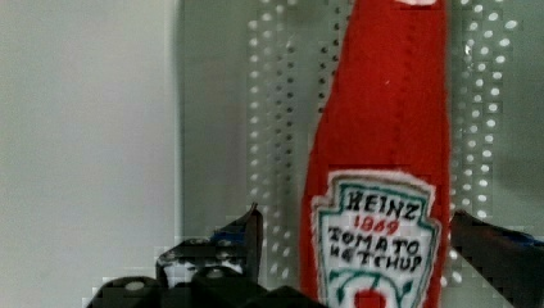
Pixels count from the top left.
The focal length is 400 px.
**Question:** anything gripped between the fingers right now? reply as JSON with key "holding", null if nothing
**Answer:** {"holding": null}

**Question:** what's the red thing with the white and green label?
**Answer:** Heinz tomato ketchup bottle shape

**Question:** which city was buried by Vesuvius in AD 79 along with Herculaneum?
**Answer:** Pompeii

**Question:** Need the farther of the ketchup seen at (385, 128) and the pale green perforated strainer seen at (282, 96) from the camera. Answer in a sentence.
**Answer:** It's the pale green perforated strainer.

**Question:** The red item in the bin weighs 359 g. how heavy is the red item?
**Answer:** The red item weighs 359 g.

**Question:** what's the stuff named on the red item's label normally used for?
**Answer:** It's a condiment put on foods like fries and burgers.

